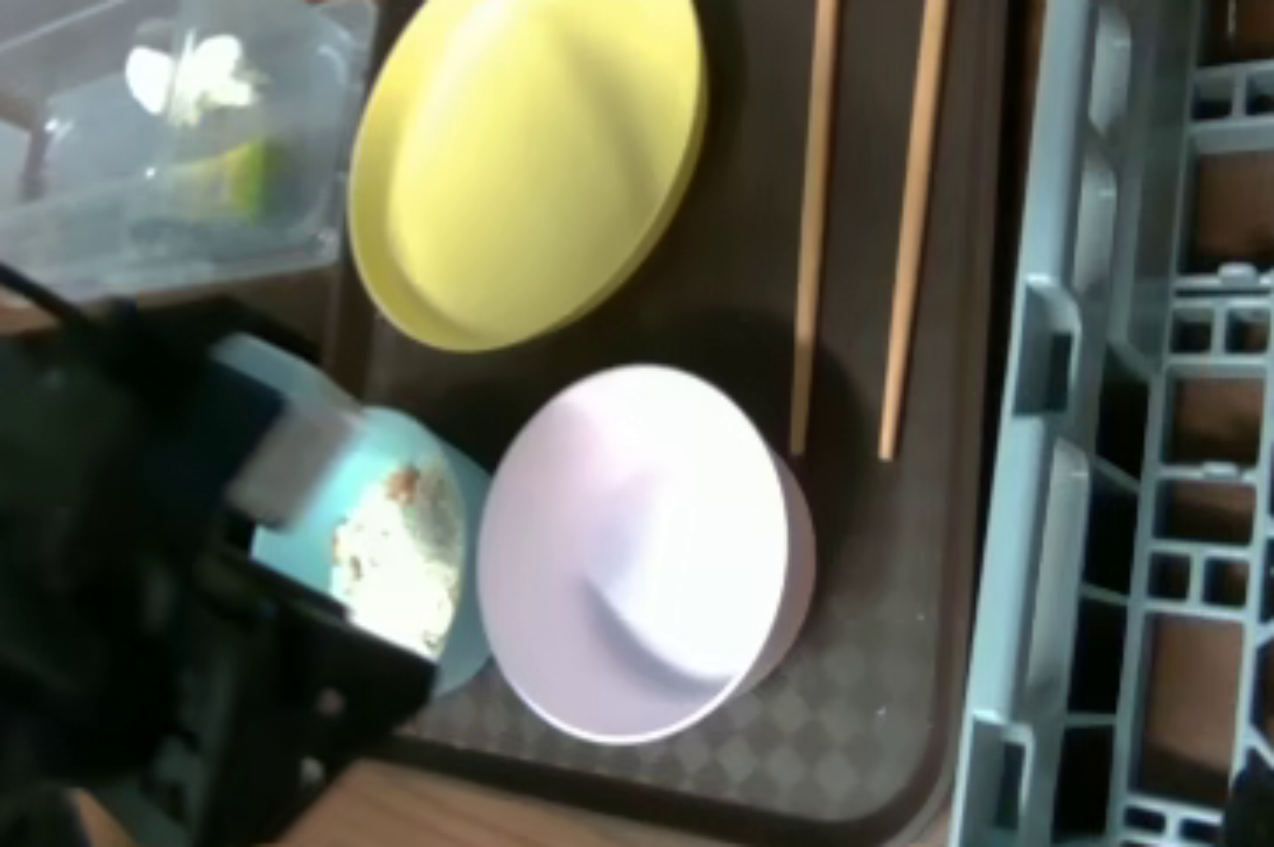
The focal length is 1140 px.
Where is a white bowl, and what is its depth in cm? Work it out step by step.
Pixel: (645, 540)
Opposite edges: (539, 412), (729, 698)
Span in pixels = √((729 − 539)² + (698 − 412)²) = 343 px
True span ≈ 11.3 cm
Depth = focal length × true span / span in pixels = 1140 × 11.3 / 343 = 37.6 cm
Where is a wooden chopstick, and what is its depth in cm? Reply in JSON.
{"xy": [908, 250], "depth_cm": 36.5}
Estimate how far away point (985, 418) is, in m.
0.344
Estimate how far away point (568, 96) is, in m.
0.466
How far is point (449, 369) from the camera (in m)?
0.480
